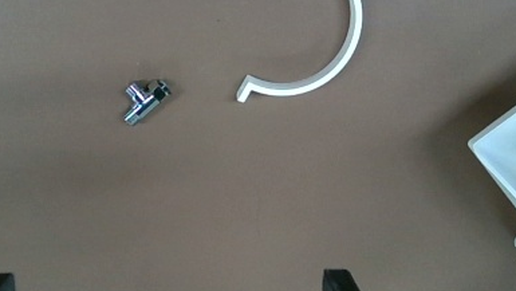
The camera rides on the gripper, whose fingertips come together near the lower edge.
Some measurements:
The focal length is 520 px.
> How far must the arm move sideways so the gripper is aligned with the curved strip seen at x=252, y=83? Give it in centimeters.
6.0cm to the right
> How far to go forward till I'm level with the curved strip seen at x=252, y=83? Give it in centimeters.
39.5cm
